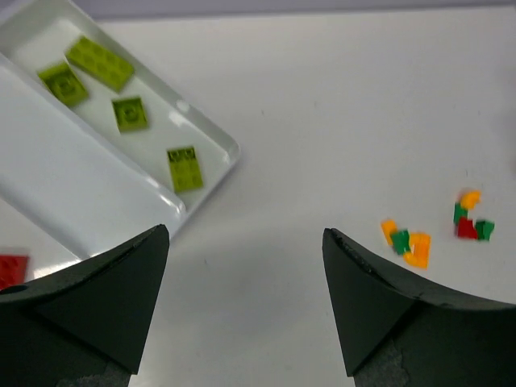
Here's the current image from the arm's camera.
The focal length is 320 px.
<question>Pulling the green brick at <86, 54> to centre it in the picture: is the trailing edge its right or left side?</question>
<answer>left</answer>
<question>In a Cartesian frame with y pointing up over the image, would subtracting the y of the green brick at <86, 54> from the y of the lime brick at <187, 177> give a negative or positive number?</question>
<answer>negative</answer>
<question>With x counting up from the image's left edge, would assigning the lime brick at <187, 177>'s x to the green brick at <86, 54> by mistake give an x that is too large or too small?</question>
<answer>too large</answer>
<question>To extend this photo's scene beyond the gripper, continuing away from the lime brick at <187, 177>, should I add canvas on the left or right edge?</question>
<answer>right</answer>
